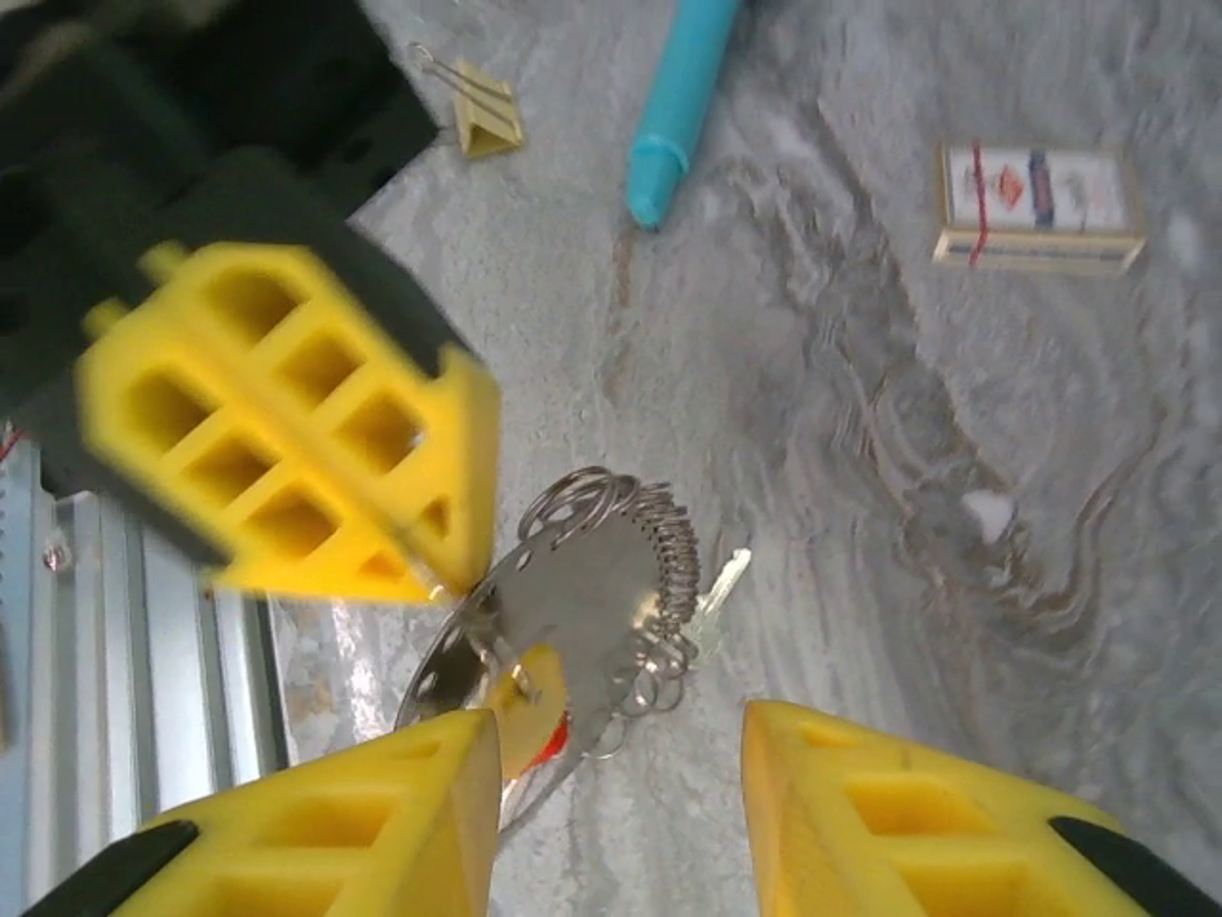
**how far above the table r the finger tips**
I'd estimate 193 millimetres.

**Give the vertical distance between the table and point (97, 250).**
Its height is 223 millimetres.

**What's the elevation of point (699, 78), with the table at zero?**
It's 27 millimetres up.

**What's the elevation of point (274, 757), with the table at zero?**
It's 0 millimetres up.

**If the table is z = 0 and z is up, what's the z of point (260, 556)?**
Its height is 192 millimetres.

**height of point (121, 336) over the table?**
Its height is 216 millimetres.

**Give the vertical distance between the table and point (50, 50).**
It's 235 millimetres up.

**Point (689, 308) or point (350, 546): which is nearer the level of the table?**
It's point (689, 308).

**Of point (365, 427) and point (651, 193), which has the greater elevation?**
It's point (365, 427).

